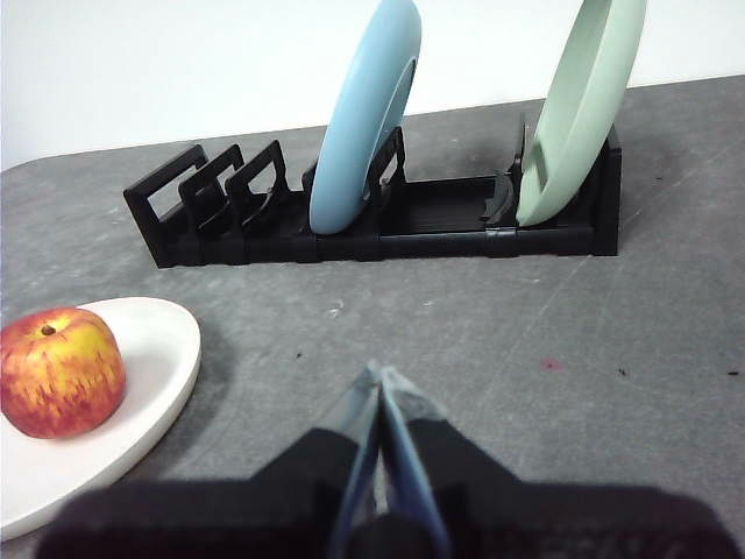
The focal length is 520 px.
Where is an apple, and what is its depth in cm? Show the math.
Pixel: (63, 377)
Edge pixels: (62, 308), (62, 437)
Size in the image = 437 - 308 = 129 px
Physical size: about 7.6 cm
Distance from the camera = focal length * physical size / size in the image = 520 * 7.6 / 129 = 30.6 cm
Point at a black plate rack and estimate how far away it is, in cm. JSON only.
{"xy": [221, 224], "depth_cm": 50.6}
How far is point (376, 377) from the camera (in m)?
0.127
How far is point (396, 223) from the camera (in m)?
0.474
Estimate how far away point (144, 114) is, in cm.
87.3
